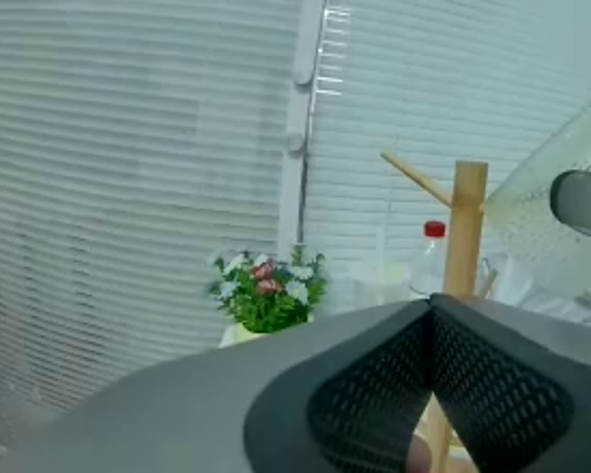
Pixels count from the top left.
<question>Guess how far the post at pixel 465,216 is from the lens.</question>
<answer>It's about 17.7 centimetres away.</answer>
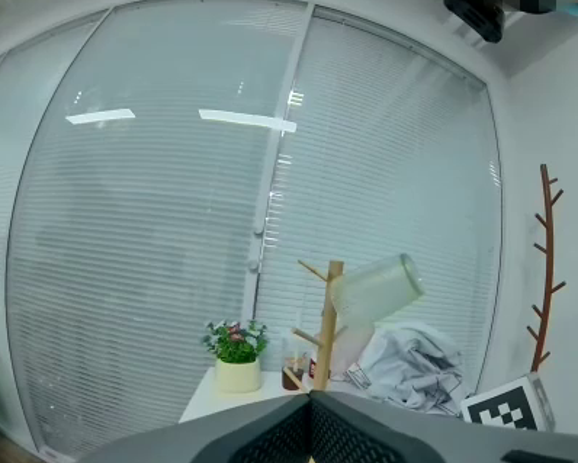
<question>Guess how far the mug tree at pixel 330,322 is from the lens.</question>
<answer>It's about 28.5 centimetres away.</answer>
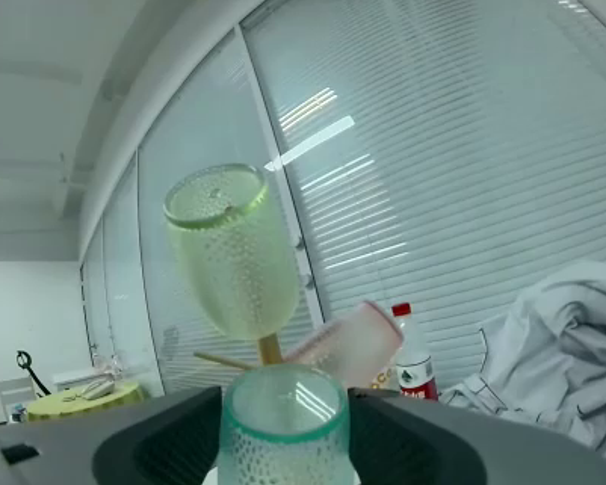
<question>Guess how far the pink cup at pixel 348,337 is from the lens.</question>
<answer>It's about 18.5 centimetres away.</answer>
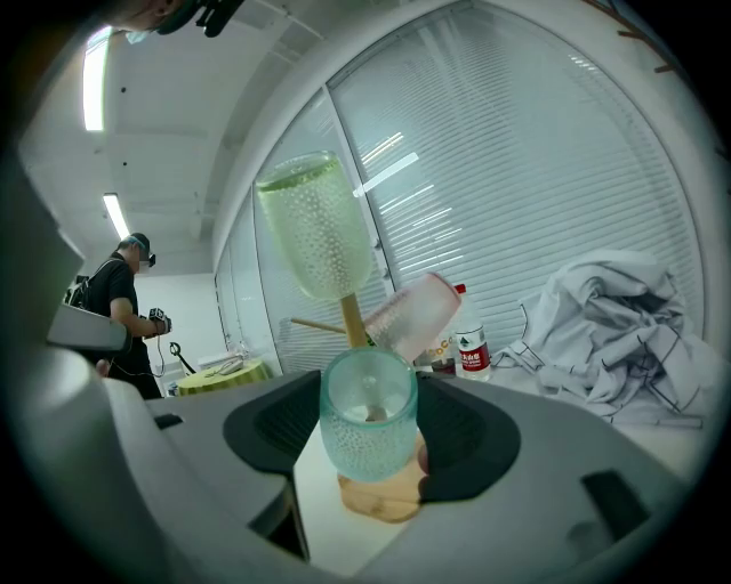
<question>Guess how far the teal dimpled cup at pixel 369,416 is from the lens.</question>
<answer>It's about 8.0 centimetres away.</answer>
